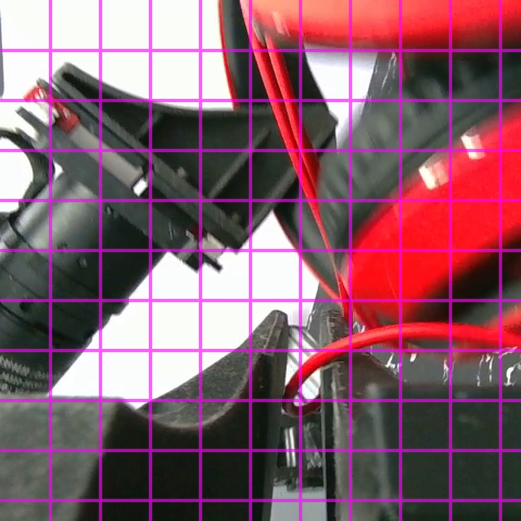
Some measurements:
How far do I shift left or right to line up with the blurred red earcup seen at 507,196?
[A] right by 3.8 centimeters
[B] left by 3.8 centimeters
A
